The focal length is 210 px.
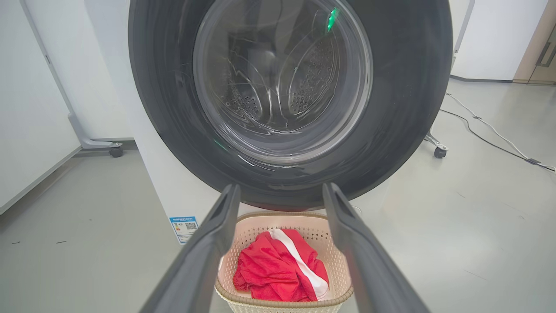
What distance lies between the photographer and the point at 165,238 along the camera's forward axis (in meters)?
0.658

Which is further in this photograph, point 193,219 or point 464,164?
point 464,164

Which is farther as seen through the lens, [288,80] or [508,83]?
[508,83]

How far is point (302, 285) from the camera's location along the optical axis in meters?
0.445

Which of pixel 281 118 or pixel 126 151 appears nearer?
pixel 281 118

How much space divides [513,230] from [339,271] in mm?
674

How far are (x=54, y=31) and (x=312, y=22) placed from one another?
111.8 cm

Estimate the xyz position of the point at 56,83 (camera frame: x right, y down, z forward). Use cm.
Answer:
(-101.8, -33.0, 91.7)

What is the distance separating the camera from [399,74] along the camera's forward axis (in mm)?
295

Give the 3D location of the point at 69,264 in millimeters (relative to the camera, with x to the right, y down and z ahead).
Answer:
(-596, 311, 575)

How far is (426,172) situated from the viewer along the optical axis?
0.966 meters

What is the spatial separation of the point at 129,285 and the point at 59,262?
255 millimetres

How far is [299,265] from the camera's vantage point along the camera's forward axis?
470 millimetres

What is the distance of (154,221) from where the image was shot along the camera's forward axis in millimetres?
715

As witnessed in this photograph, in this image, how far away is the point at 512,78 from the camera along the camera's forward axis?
250.9 cm

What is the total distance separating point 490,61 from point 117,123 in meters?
3.767

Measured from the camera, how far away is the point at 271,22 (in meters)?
0.379
